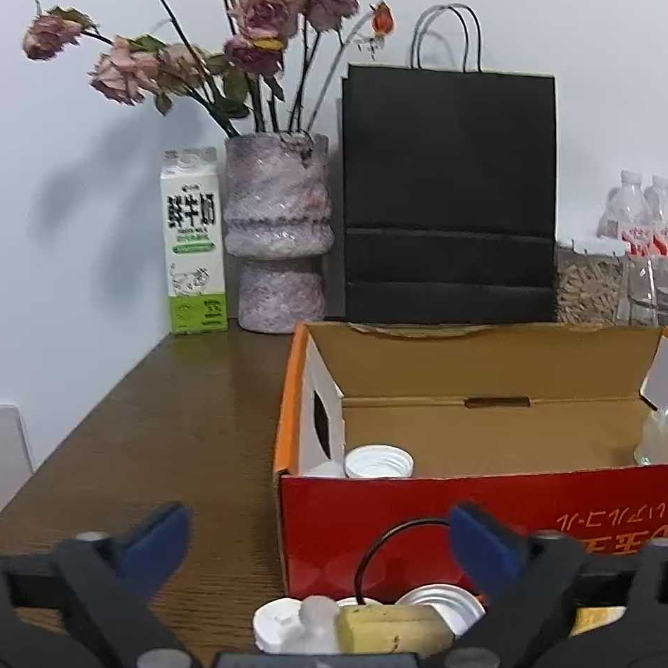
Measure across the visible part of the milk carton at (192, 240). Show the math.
True size ≈ 7.2 cm
Opposite edges: (164, 242), (222, 239)
Apparent size = √((222 - 164)² + (242 - 239)²) = 58 px
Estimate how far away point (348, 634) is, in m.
0.146
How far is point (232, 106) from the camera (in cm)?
54.1
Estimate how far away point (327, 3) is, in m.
0.439
